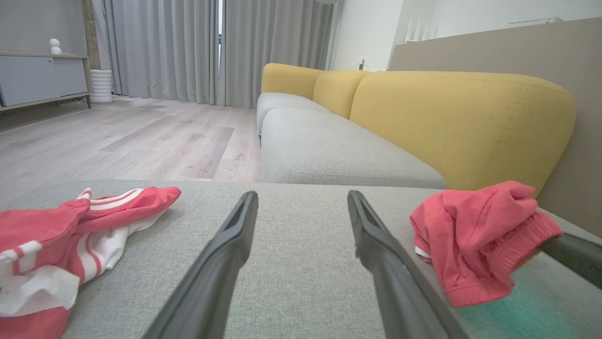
Operator: how about the point at (491, 15), is it farther than 89 centimeters from the camera
Robot: yes
Operator: What depth would a depth sensor at the camera report for the point at (167, 136) (centimetres)?
Robot: approx. 174.2 centimeters
Operator: The point at (149, 302) is it farther from camera than the point at (318, 250)?
Robot: no
Operator: How far into the scene is the point at (114, 225), counting from the camera (centimetres)?
Robot: approx. 23.0 centimeters
